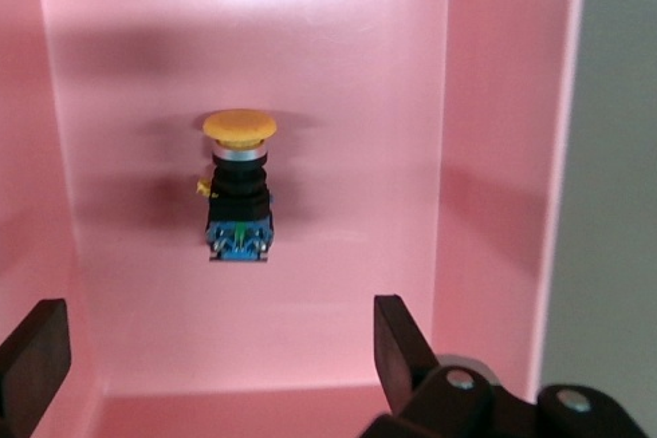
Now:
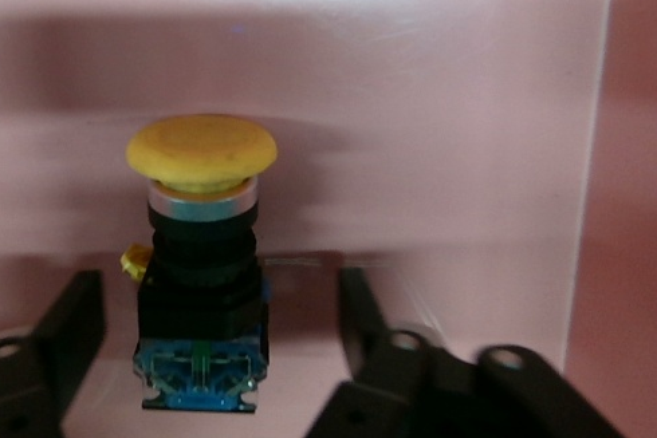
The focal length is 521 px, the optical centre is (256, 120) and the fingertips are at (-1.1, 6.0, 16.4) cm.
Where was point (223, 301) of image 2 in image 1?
[251, 201]
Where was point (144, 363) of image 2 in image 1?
[211, 235]
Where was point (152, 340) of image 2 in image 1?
[215, 223]
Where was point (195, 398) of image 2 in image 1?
[236, 254]
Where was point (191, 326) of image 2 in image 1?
[234, 214]
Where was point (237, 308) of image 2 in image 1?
[258, 205]
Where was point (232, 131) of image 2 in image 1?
[255, 117]
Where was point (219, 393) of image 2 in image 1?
[248, 251]
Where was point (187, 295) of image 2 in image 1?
[233, 196]
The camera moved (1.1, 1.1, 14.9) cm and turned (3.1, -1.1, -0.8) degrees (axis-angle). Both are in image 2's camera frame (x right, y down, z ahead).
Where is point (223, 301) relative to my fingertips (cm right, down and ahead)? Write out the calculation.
Same point in image 1: (251, 201)
Lens distortion: small
With the camera's turn undone = (251, 201) rotated by (-3.1, 1.1, 0.8) degrees = (260, 230)
Shift in y = 230 - 301 = -71 px
Pixels from centre = 230 - 120 = 110 px
Depth = (focal length * move down - pixels from centre * move ahead) / shift = (521 * 1.1 - 110 * 14.9) / (-71) = (573.1 - 1639) / (-71) = -1065.9 / (-71) = 15.0 cm
Right of the camera = (x - centre x) * depth / focal length = (223 - 256) * 15.0 / 521 = -1.0 cm
Down from the camera = (y - centre y) * depth / focal length = (301 - 120) * 15.0 / 521 = 5.2 cm
From the fingertips = (right, down, depth) - fingertips = (-1.0, 5.2, 15.0) - (-1.1, 6.0, 16.4) = (0.1, -0.8, -1.4) cm
Between the fingers? yes
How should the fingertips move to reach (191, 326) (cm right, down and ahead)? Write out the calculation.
Same point in image 1: (234, 214)
Lens distortion: small
With the camera's turn undone = (234, 214) rotated by (-3.1, 1.1, 0.8) degrees = (242, 243)
Shift in y = 243 - 326 = -83 px
Pixels from centre = 243 - 120 = 123 px
Depth = (focal length * move down - pixels from centre * move ahead) / shift = (521 * 1.1 - 123 * 14.9) / (-83) = (573.1 - 1832.7) / (-83) = -1259.6 / (-83) = 15.2 cm
Right of the camera = (x - centre x) * depth / focal length = (191 - 256) * 15.2 / 521 = -1.9 cm
Down from the camera = (y - centre y) * depth / focal length = (326 - 120) * 15.2 / 521 = 6.0 cm
From the fingertips = (right, down, depth) - fingertips = (-1.9, 6.0, 15.2) - (-1.1, 6.0, 16.4) = (-0.8, 0.0, -1.2) cm
Between the fingers? yes
